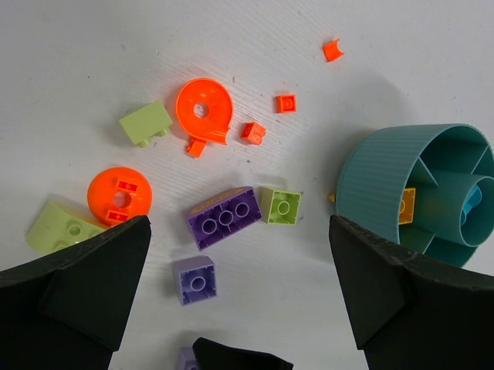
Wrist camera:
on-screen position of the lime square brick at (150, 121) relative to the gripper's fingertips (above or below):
Above.
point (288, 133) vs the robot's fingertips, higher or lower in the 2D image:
Higher.
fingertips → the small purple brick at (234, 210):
4.3 in.
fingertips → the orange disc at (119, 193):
4.8 in.
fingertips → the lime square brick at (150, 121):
4.2 in.
